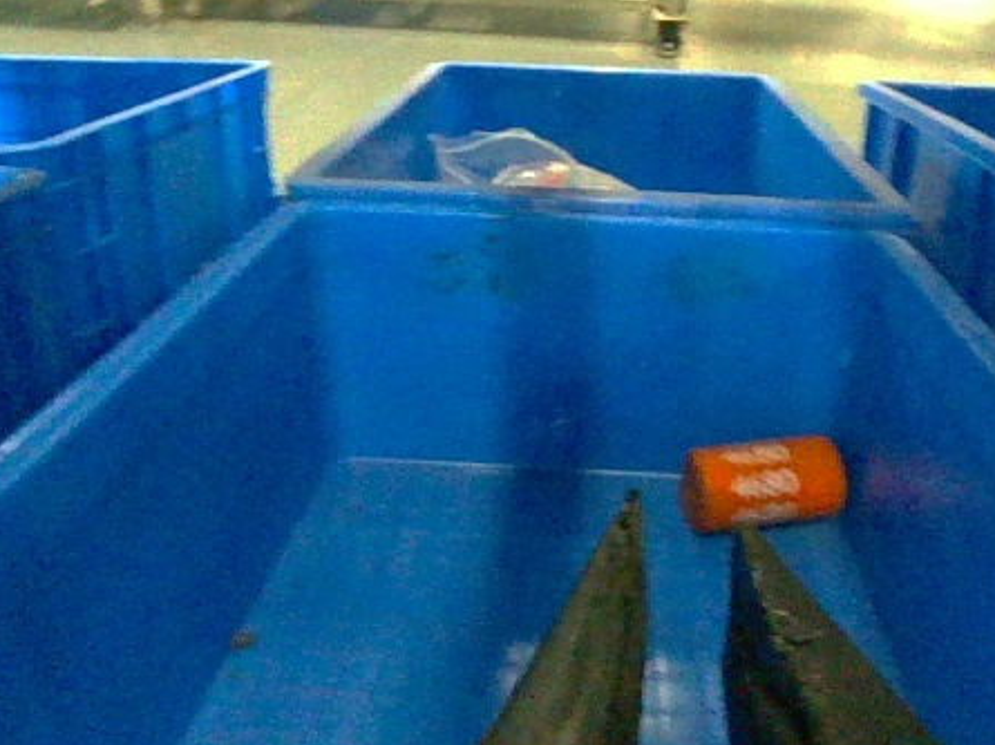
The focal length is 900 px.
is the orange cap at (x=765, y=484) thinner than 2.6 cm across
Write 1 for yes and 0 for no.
0
